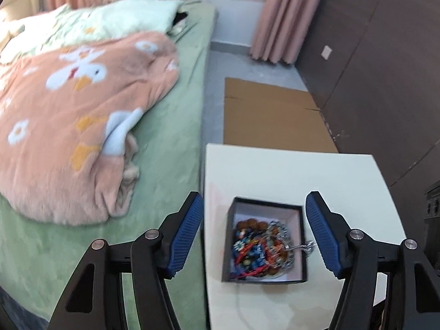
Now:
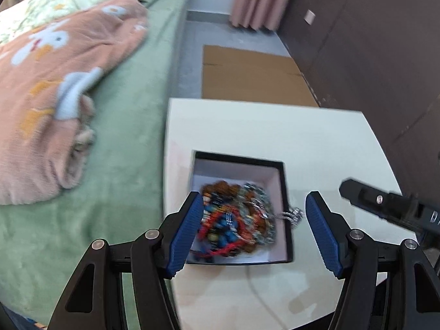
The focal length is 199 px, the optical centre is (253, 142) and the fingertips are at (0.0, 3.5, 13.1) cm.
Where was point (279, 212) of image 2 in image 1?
[297, 245]
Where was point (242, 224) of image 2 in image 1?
[268, 253]
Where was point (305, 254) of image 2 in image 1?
[316, 276]
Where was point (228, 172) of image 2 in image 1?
[259, 213]
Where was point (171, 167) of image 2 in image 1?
[209, 206]
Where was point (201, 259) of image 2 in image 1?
[235, 278]
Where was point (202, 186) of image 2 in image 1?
[238, 222]
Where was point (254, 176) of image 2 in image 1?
[278, 216]
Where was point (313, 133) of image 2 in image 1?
[328, 177]
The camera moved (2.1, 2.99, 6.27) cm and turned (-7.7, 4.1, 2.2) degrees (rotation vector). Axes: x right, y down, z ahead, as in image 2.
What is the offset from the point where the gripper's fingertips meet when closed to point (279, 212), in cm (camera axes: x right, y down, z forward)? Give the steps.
In image 1: (297, 245)
Lens distortion: too large to triangulate
Estimated depth ≈ 21.8 cm
Right of the camera ≈ 2.9 cm
Down from the camera ≈ 8.0 cm
From the fingertips = (right, down, depth) - fingertips = (2.9, 8.0, 21.8) - (0.0, 3.5, 13.1) = (2.9, 4.5, 8.7) cm
If I closed now, would that point be between the fingertips? no
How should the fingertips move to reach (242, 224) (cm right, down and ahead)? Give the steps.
In image 1: (268, 253)
Lens distortion: too large to triangulate
Estimated depth ≈ 20.8 cm
Right of the camera ≈ -1.2 cm
Down from the camera ≈ 9.1 cm
From the fingertips = (right, down, depth) - fingertips = (-1.2, 9.1, 20.8) - (0.0, 3.5, 13.1) = (-1.2, 5.6, 7.7) cm
If I closed now, would that point be between the fingertips? no
